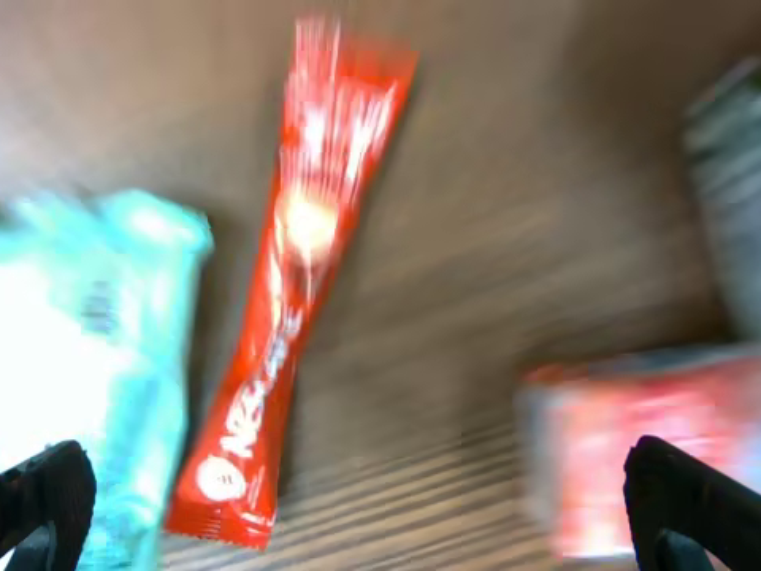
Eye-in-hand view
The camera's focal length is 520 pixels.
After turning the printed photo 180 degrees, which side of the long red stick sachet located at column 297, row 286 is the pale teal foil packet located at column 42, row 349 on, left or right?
Right.

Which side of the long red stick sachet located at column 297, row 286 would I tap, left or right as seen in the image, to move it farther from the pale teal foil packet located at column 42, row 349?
Left.

